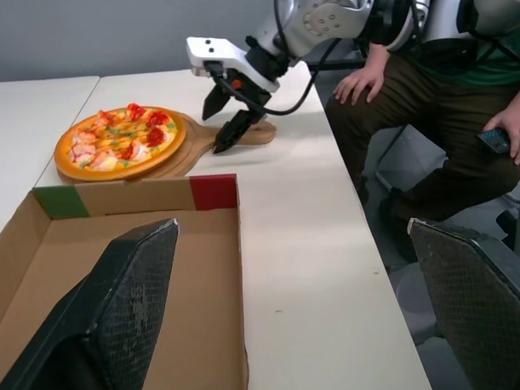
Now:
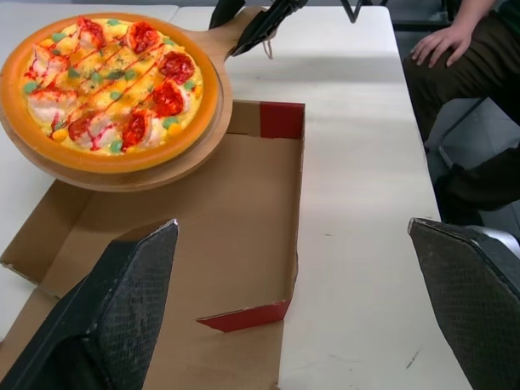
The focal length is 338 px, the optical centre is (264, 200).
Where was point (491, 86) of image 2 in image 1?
[409, 115]
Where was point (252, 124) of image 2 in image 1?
[186, 199]
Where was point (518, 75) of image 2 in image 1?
[429, 103]
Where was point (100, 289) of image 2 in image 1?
on the gripper
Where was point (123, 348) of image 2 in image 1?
on the gripper
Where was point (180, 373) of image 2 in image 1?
out of view
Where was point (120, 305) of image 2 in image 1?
on the gripper
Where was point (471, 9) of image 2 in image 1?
[379, 52]
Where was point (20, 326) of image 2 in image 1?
out of view
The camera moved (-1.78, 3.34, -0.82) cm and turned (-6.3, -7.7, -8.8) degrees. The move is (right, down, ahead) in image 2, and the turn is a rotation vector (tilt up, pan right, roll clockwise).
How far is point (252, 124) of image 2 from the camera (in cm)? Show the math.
Match in image 1: (186, 199)
Lens distortion: small
Without the rotation = (186, 199) rotated by (6.3, 7.7, 8.8) degrees = (236, 154)
Shift in y = 154 − 124 = 30 px
Pixels from centre = 154 − 200 = -46 px
Depth = (focal length × move down − pixels from centre × move ahead) / shift = (338 × 3.34 − (-46) × (-0.82)) / 30 = (1128.92 − 37.72) / 30 = 1091.2 / 30 = 36.4 cm
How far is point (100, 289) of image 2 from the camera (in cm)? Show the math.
Match in image 1: it moves with the camera, so can't triangulate
Depth by eye ≈ 6.2 cm
